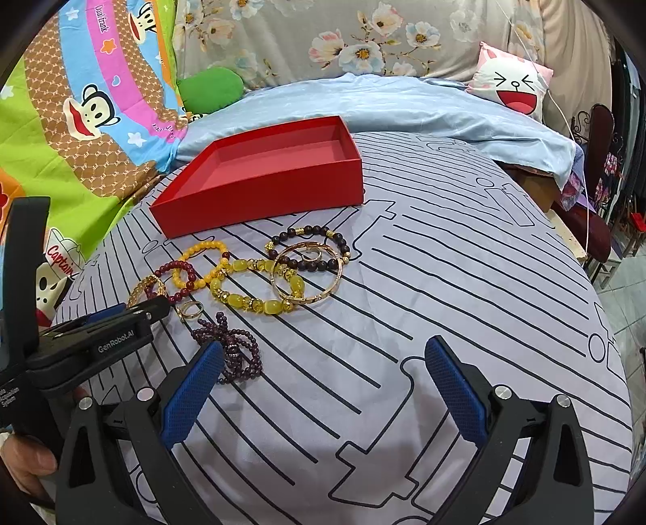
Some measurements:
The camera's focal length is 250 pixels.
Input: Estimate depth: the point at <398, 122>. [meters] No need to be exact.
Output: Its depth is about 0.47 meters.
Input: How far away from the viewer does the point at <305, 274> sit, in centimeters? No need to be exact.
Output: 20 centimeters or so.
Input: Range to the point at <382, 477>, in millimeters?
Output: It's roughly 93 millimeters from the lens.
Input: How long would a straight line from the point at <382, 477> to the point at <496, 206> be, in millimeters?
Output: Estimated: 275 millimeters.
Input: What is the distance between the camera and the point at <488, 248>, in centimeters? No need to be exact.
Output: Maybe 19 centimeters.
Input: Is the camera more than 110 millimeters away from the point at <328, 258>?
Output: Yes.
